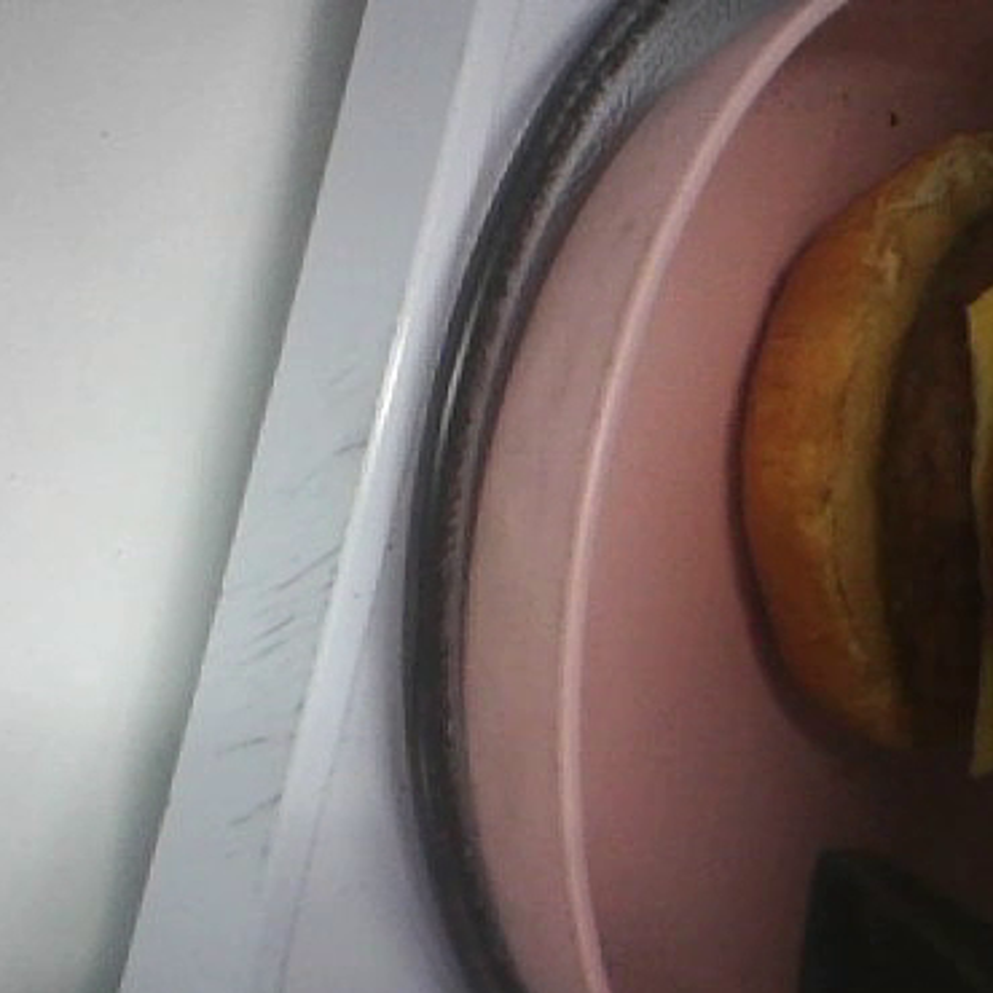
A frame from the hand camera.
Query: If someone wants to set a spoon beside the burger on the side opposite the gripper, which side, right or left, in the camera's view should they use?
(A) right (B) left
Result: (A) right
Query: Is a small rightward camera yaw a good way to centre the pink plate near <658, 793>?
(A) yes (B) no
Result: (A) yes
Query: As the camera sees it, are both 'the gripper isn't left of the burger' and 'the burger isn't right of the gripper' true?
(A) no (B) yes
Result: (A) no
